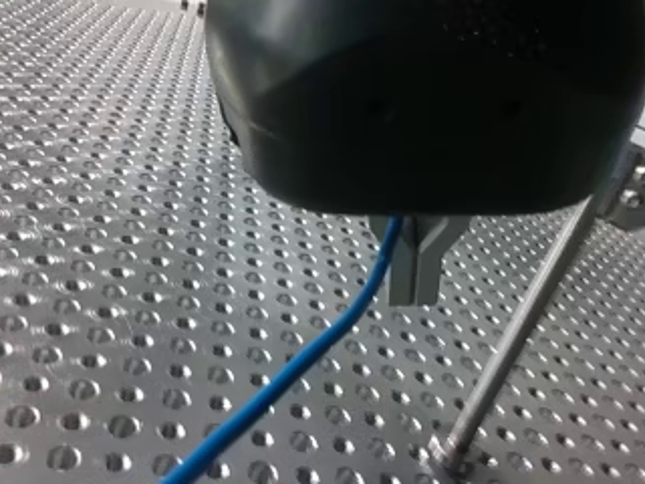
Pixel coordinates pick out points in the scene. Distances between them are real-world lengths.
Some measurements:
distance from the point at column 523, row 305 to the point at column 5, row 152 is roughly 0.269 meters
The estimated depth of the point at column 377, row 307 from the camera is 0.295 meters.
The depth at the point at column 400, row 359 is 0.262 meters.
